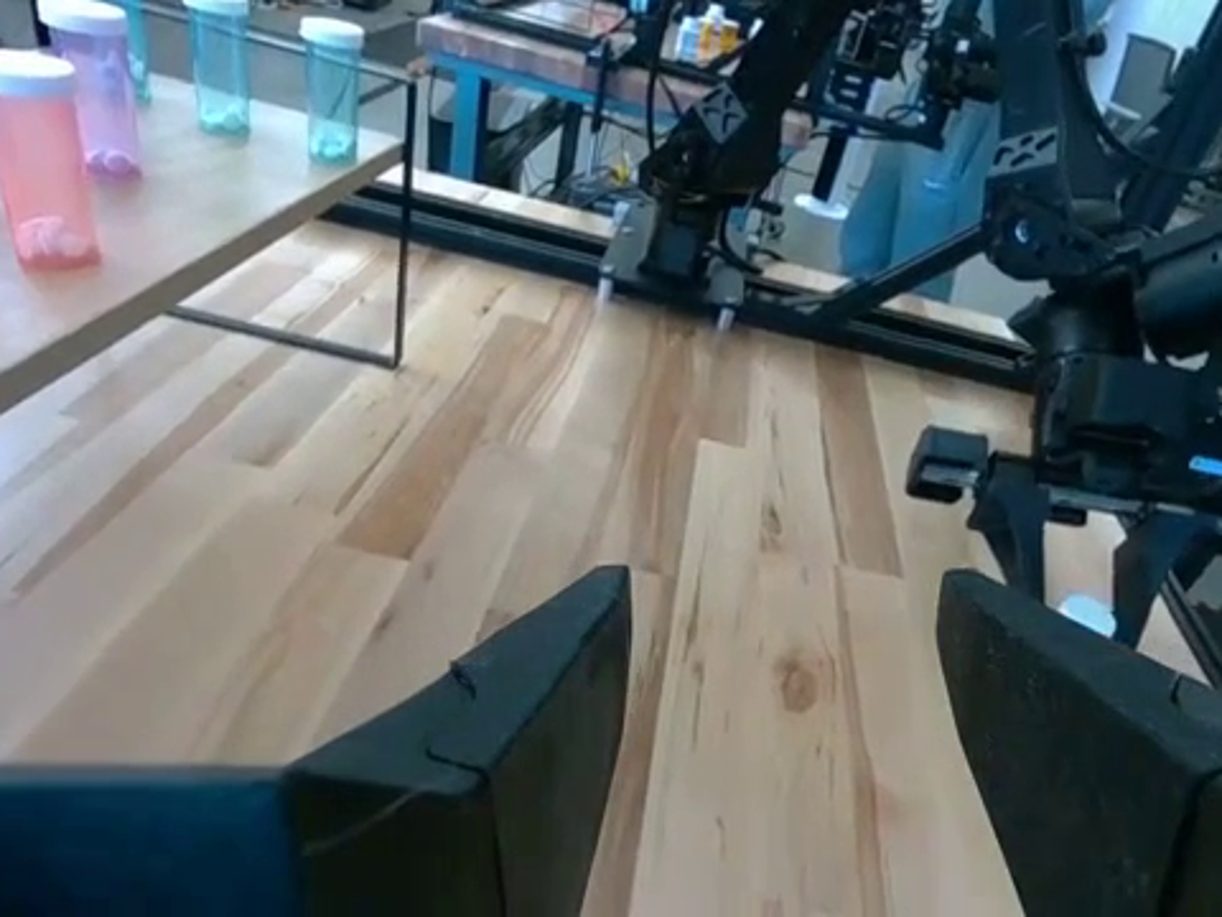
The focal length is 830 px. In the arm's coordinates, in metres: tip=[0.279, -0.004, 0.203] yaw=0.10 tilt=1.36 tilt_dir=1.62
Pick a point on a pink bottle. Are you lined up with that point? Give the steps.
Pink bottle: at (21, 80)
Spot straight below the gripper: below the image
Offset right in the image: about -0.226 m
Offset up in the image: about 0.185 m
Image right, in the arm's axes = (cos(yaw), sin(yaw)) = (cos(0.10), sin(0.10)) = (0.995, 0.100)
Image up, in the arm's axes = (-sin(yaw), cos(yaw)) = (-0.100, 0.995)
Move = offset right * image right + offset up * image up = -0.226 * (0.995, 0.100) + 0.185 * (-0.100, 0.995) = (-0.243, 0.161) m
Target = tip + move = (0.279, -0.004) + (-0.243, 0.161) = (0.036, 0.157) m
Distance to move = sqrt((-0.243)^2 + 0.161^2) = 0.291 m
Lined up (within 0.02 m)? 0.291 >= 0.02, so no
